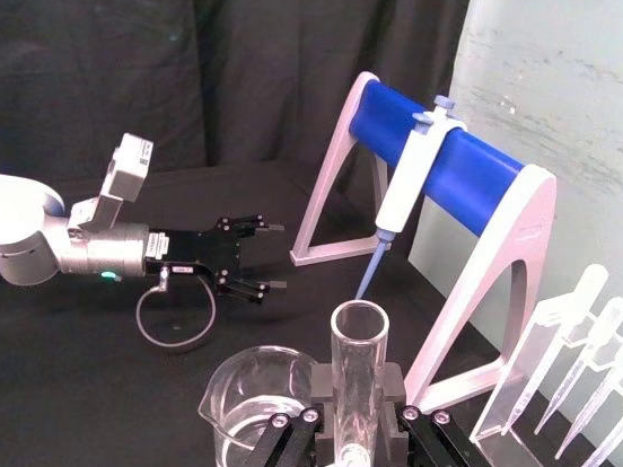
(1) The point at 254,124 vs the point at 256,227: is the first one nearer the camera?
A. Yes B. No
Solution: B
(2) Find the depth of the point at 194,346.
A. 339mm B. 516mm
Solution: B
(3) How far does the camera sit from the point at 165,25?
A. 461mm B. 720mm
Solution: B
(4) how far behind the point at 86,203, depth-wise, is the point at 69,153?
A. 523mm B. 169mm C. 246mm D. 359mm
Solution: D
(5) Depth reading at the point at 604,95?
A. 404mm B. 662mm
Solution: B
(6) How far does the point at 254,124 sit from the point at 604,95?
A. 602mm B. 297mm
Solution: A
